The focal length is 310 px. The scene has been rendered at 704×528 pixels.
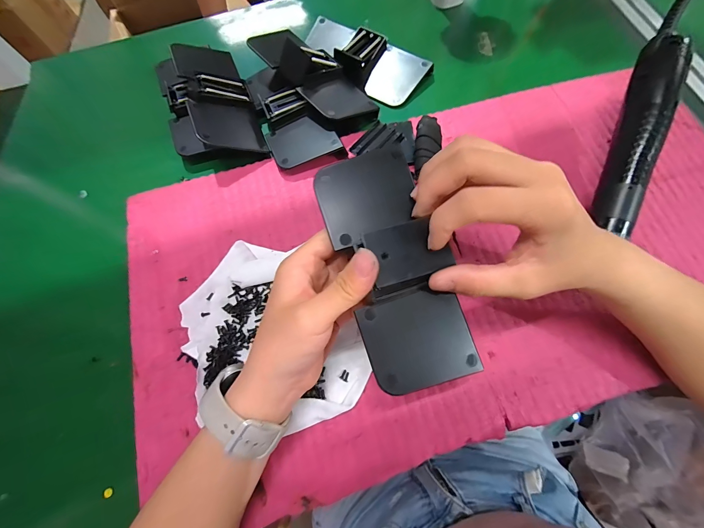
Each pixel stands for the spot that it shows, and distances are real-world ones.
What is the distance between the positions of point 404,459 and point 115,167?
1.954 ft

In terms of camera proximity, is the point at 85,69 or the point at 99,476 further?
the point at 85,69

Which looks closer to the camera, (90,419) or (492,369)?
(492,369)

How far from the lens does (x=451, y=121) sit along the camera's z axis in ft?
1.134

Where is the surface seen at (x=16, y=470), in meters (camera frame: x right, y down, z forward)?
(-0.341, 0.210, 0.311)

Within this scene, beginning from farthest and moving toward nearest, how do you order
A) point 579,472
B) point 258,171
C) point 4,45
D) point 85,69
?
point 579,472
point 85,69
point 4,45
point 258,171

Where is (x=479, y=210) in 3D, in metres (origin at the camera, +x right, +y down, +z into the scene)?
(0.068, -0.028, 0.162)

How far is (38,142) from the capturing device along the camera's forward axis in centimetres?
40.7

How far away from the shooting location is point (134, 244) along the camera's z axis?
1.023ft

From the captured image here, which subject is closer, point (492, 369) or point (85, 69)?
point (492, 369)

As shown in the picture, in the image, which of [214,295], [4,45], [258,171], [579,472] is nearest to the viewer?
[214,295]

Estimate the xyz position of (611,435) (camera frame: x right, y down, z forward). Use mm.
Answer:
(558, 367, 656)

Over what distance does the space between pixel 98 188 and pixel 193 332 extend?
0.374 m

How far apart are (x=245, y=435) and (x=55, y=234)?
1.410ft

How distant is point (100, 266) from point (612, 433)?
1.027m

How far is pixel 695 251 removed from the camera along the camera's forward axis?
11.15 inches

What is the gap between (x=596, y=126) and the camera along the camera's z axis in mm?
337

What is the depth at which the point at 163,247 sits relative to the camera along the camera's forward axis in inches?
12.15

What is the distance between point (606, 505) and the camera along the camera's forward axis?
0.596 meters

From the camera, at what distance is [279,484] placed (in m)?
0.240

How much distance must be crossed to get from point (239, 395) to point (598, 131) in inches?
17.05

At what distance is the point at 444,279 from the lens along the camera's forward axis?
0.605ft

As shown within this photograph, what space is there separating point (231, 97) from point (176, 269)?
199mm
